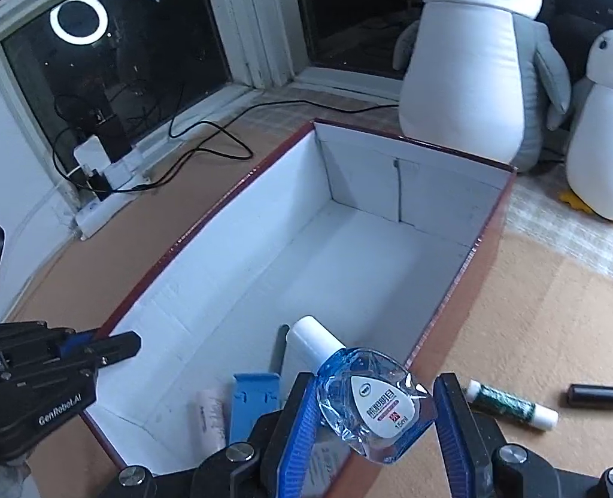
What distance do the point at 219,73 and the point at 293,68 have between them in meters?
0.14

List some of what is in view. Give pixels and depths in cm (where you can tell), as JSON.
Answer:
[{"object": "black cylinder", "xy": [598, 397], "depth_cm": 18.8}, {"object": "clear blue dropper bottle", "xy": [374, 405]}, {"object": "green-and-white stick", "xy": [512, 402], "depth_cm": 20.7}]

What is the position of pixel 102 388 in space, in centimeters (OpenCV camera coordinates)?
(-15.6, 9.6, 23.2)

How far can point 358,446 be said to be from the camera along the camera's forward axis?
0.335 ft

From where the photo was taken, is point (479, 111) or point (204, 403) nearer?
point (204, 403)

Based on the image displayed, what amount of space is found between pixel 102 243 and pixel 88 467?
1.002 feet

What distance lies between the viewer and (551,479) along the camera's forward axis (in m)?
0.05

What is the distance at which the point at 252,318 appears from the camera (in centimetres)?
32.3

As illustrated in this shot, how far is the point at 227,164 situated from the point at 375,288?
0.993 feet

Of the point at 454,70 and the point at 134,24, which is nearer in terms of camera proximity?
the point at 454,70

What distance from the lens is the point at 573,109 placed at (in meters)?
0.29

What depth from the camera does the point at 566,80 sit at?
276 mm

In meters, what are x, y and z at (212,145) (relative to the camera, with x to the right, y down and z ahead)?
(-0.153, -0.164, 0.562)

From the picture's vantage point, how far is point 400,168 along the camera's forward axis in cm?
31.1

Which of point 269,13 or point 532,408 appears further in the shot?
point 269,13

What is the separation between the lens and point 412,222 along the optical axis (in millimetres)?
349

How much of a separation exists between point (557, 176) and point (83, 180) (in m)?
0.67

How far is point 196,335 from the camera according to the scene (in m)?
0.31
